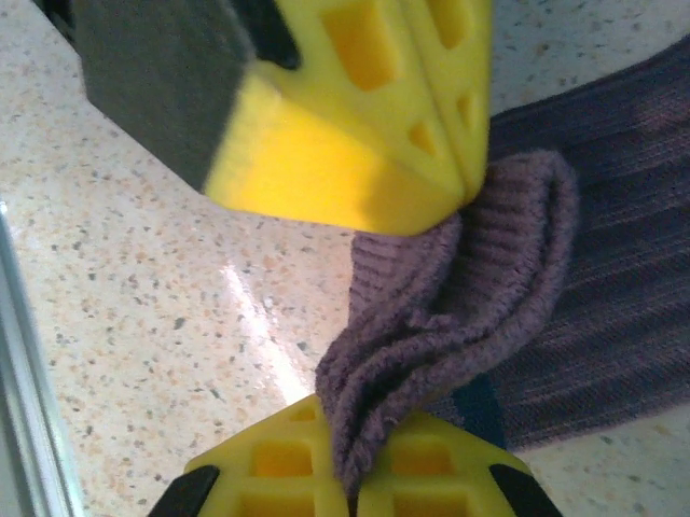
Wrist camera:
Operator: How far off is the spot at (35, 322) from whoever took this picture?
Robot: 17.3 centimeters
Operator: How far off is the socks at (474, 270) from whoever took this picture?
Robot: 6.9 centimeters
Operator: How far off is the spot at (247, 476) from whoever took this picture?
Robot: 6.1 centimeters
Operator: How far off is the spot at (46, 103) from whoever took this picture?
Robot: 19.5 centimeters
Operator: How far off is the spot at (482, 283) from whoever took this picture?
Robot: 6.7 centimeters
